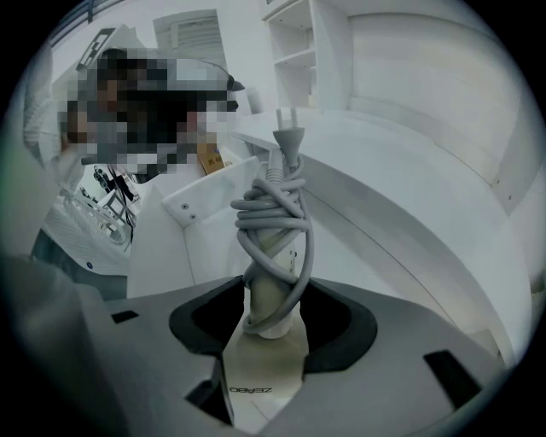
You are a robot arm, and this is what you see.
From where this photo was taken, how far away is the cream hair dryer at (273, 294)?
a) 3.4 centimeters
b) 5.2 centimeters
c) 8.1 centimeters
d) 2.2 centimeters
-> c)
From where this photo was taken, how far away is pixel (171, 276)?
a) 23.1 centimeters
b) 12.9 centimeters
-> b)
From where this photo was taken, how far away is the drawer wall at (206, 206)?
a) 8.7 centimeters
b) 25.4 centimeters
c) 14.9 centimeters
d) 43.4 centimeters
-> b)
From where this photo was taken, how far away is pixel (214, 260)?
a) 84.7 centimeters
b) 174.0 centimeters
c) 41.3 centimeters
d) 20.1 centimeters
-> d)
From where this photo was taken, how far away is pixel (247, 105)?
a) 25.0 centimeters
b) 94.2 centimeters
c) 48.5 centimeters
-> b)
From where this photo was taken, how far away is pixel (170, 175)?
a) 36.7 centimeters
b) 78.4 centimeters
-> b)
